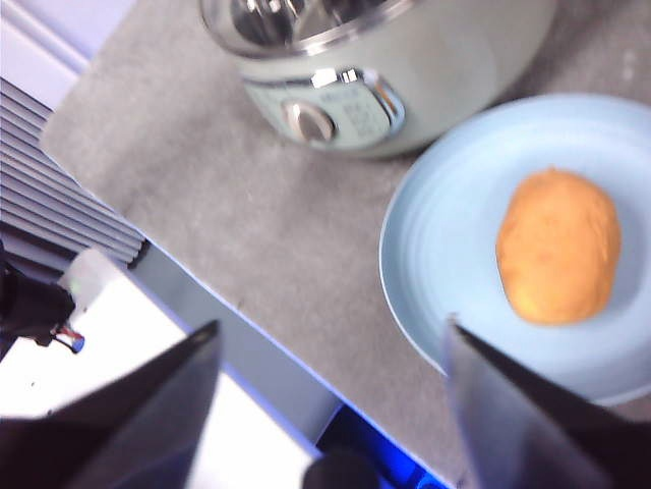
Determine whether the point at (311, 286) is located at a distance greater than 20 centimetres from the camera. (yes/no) Yes
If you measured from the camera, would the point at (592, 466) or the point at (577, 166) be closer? The point at (592, 466)
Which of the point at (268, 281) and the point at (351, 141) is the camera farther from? The point at (268, 281)
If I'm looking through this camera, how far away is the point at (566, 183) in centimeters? 24.6 centimetres
